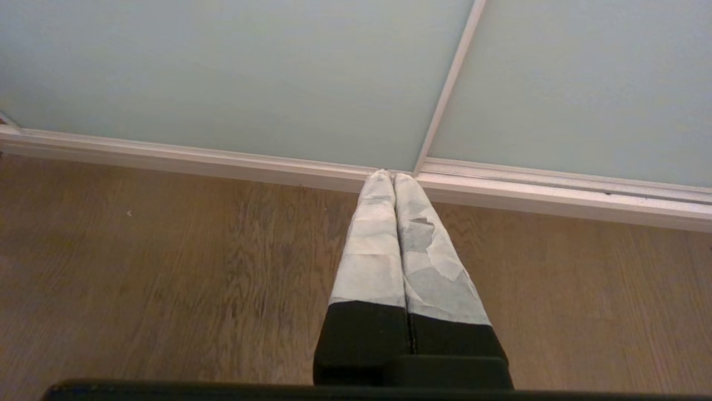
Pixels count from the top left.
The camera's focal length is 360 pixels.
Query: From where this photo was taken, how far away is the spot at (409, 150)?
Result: approx. 67.8 centimeters
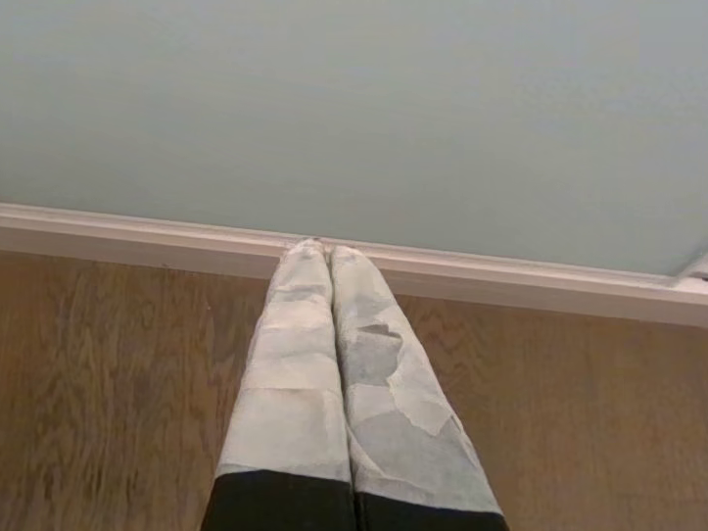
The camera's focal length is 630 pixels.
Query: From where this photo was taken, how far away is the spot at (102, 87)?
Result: approx. 54.0 centimeters
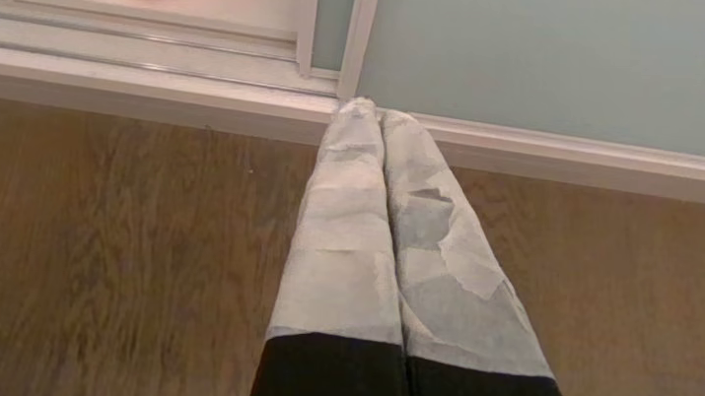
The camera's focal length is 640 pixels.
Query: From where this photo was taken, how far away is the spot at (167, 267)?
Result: approx. 73.9 centimeters
